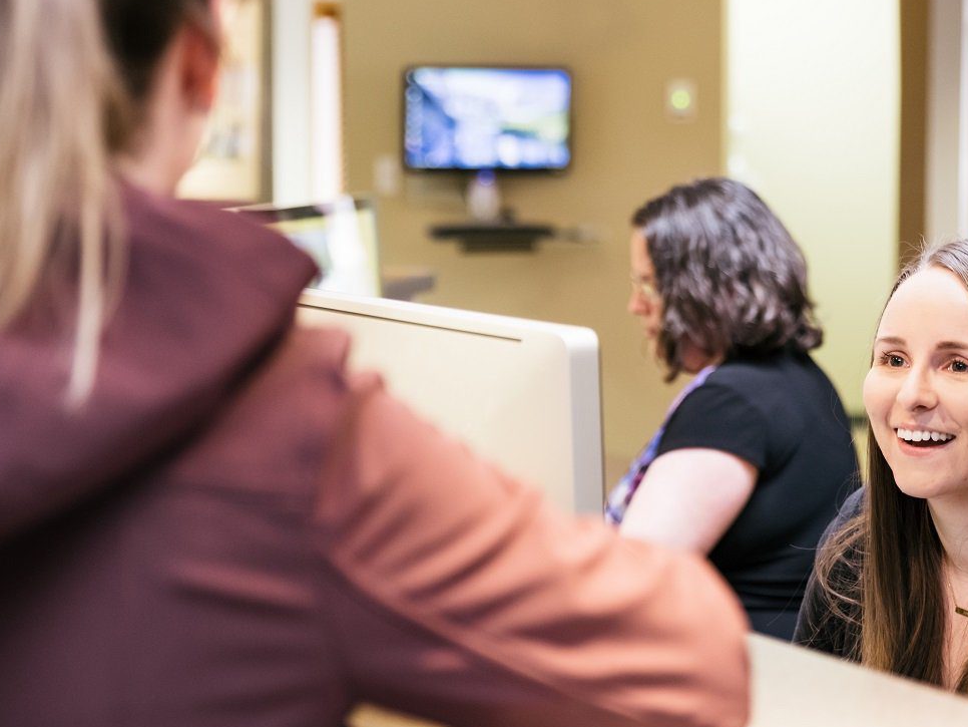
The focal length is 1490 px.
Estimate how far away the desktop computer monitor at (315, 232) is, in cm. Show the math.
Opposite edges: (236, 208), (375, 208)
Actual size: about 32.1 cm
Apparent size = 375 - 236 = 139 px
Distance = focal length * actual size / apparent size = 1490 * 32.1 / 139 = 344.1 cm
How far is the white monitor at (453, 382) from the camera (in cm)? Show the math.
Opposite edges: (300, 301), (603, 504)
Actual size: about 27.8 cm
Apparent size = sqrt((603 - 300)^2 + (504 - 301)^2) = 365 px
Distance = focal length * actual size / apparent size = 1490 * 27.8 / 365 = 113.5 cm
